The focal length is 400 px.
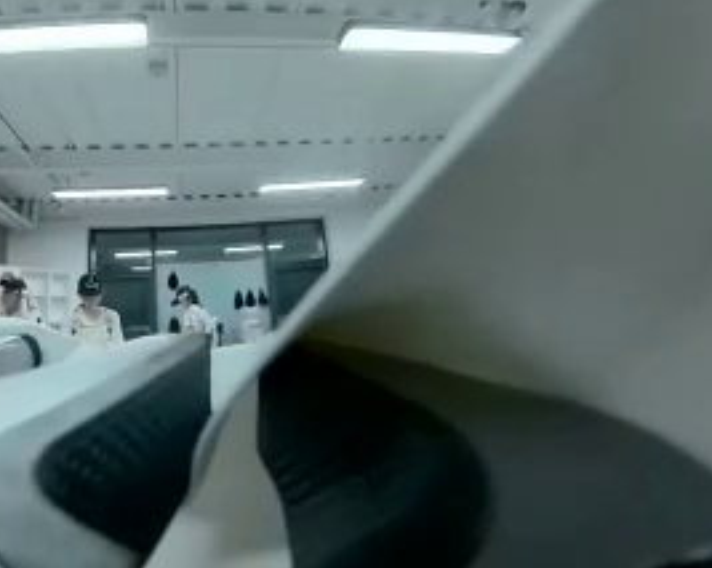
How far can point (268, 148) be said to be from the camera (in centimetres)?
389.4

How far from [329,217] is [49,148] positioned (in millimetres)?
3393

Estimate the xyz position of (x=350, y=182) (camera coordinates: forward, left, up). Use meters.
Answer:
(4.443, 0.033, 1.104)

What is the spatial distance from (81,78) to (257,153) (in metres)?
2.03

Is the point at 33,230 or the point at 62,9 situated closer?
the point at 62,9

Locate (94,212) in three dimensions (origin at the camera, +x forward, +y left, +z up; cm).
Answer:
(402.2, 303.2, 68.3)

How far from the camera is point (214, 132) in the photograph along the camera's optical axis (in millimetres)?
3303

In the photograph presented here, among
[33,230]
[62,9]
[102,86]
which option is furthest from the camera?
[33,230]

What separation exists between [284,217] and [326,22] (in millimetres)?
3112

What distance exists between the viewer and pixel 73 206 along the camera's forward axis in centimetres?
384.6

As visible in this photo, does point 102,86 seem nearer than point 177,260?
Yes

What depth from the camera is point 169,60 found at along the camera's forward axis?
209.9 centimetres

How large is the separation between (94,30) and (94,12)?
1.708 feet

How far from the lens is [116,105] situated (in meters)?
2.48

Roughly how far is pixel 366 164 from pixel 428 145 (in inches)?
30.64

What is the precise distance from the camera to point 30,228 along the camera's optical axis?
364.5cm

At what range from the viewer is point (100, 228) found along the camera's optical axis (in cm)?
404.1

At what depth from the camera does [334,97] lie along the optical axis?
311.3 centimetres

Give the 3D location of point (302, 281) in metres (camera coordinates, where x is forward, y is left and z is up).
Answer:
(4.848, 0.617, 0.018)

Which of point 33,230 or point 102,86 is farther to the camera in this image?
point 33,230

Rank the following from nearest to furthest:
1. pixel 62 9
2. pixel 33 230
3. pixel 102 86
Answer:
pixel 62 9 → pixel 102 86 → pixel 33 230

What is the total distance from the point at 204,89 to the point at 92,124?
3.664 ft

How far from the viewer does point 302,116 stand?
3.33 meters
